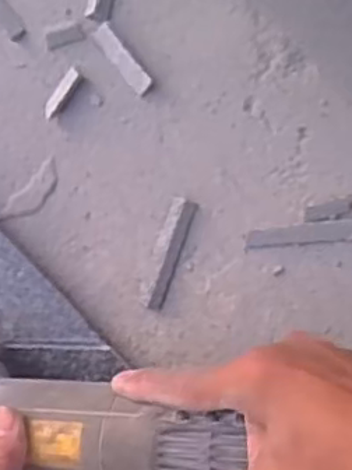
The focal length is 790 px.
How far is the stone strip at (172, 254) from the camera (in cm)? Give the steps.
Endpoints: (187, 199), (148, 308)
Actual size ~ 7.2 cm
Apparent size = sqrt((187 - 148)**2 + (308 - 199)**2) = 116 px
Depth = focal length * actual size / apparent size = 790 * 7.2 / 116 = 49.0 cm
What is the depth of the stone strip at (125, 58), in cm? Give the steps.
Endpoints: (97, 26), (147, 91)
Actual size ~ 5.1 cm
Apparent size = sqrt((147 - 97)**2 + (91 - 26)**2) = 82 px
Depth = focal length * actual size / apparent size = 790 * 5.1 / 82 = 49.1 cm
